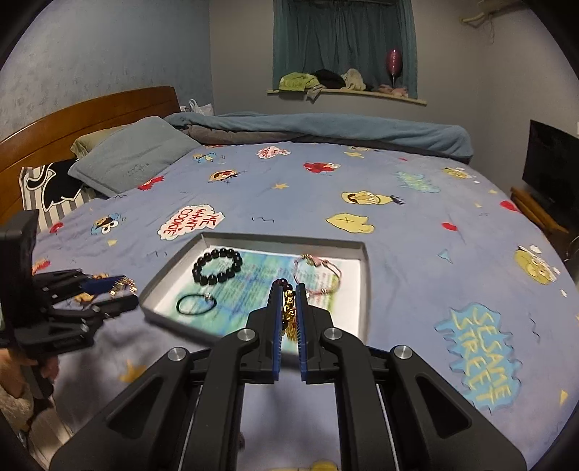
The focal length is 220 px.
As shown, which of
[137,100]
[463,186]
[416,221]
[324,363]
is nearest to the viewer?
[324,363]

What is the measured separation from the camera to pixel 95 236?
461 millimetres

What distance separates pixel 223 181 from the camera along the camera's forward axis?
0.70m

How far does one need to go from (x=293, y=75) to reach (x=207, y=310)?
238.7cm

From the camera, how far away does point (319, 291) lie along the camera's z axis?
0.30 metres

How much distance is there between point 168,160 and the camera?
935 mm

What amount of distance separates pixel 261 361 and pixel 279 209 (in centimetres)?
45.2

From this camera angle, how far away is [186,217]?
1.671ft

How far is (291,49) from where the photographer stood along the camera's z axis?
1.77 metres

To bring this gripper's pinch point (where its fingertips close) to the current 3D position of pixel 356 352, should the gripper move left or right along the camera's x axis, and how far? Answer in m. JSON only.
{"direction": "right", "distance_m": 0.023}

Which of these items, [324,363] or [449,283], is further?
[449,283]

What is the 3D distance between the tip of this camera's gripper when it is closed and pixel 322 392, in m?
0.13

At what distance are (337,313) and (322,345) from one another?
199 mm

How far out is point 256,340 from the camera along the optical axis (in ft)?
0.25

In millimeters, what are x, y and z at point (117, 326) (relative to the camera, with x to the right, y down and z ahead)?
(-256, 136, 244)

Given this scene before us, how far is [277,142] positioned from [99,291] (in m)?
1.12

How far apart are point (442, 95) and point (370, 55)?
40.06 inches

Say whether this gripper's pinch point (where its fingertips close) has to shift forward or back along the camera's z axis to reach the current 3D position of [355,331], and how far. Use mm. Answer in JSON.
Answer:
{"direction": "forward", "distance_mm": 105}

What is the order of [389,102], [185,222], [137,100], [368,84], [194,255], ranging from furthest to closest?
1. [368,84]
2. [389,102]
3. [137,100]
4. [185,222]
5. [194,255]

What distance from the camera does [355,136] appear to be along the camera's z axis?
1014 mm

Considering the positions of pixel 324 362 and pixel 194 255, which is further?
pixel 194 255

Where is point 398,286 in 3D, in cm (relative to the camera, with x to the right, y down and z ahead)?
(15.9, 7.0, 28.4)

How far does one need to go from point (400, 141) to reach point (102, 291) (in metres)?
1.21

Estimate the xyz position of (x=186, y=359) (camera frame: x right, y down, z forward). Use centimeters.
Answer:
(-3.5, 4.2, 6.3)

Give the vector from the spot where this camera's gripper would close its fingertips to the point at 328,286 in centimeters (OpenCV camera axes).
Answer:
(5.7, 3.2, 17.3)

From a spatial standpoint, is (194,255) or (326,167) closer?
(194,255)

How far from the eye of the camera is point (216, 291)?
1.022 ft
